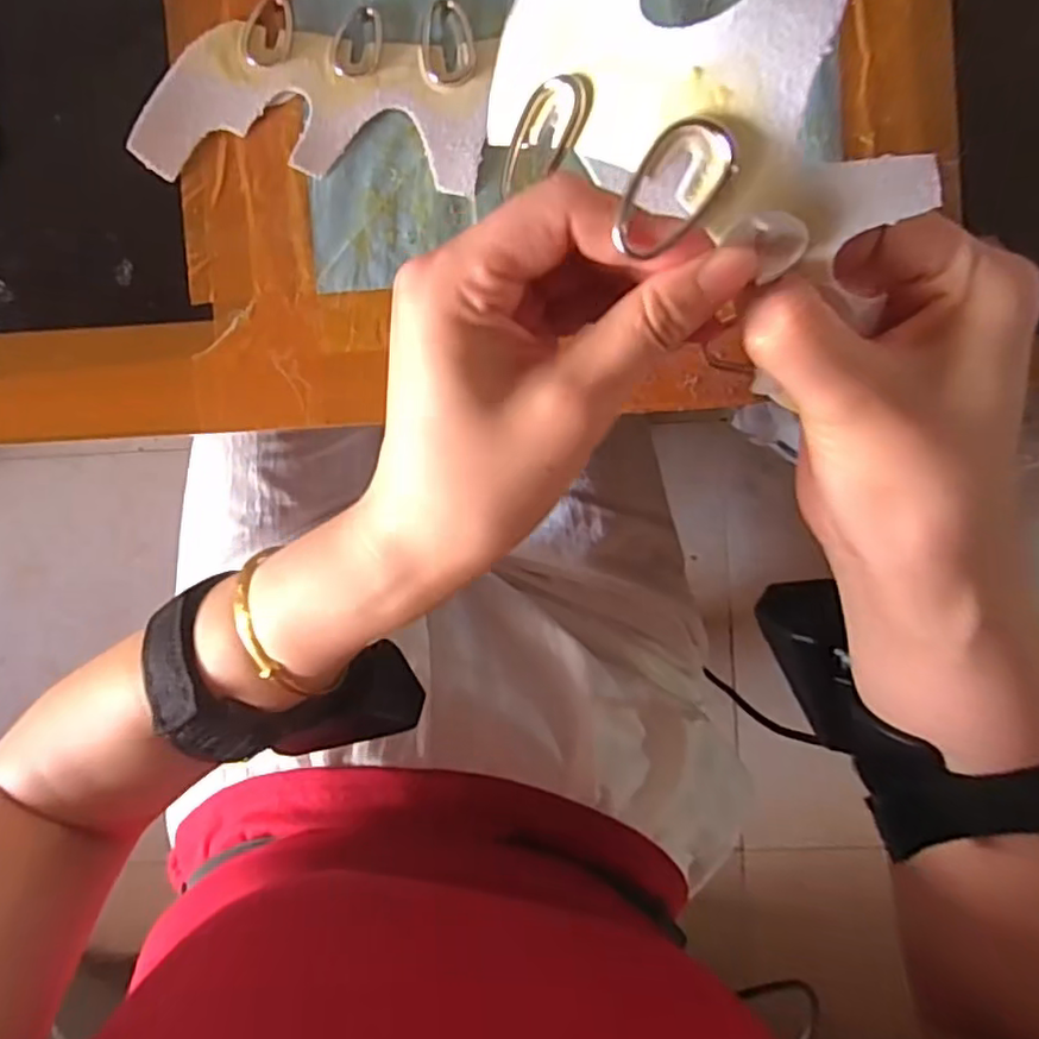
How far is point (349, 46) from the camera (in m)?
0.278
